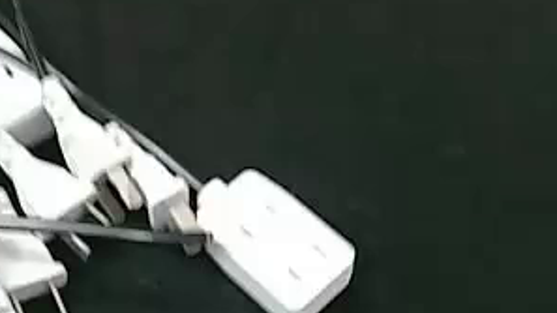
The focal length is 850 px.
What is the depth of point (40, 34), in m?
0.285
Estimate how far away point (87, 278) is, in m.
0.247
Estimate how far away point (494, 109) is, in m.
0.282
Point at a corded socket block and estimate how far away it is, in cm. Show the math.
Pixel: (278, 252)
Edges: (207, 186), (332, 299)
Span in the image = √((332 − 207)² + (299 − 186)²) = 169 px
Physical span ≈ 4.9 cm
Depth = focal length × physical span ÷ span in the image = 850 × 4.9 ÷ 169 = 24.6 cm
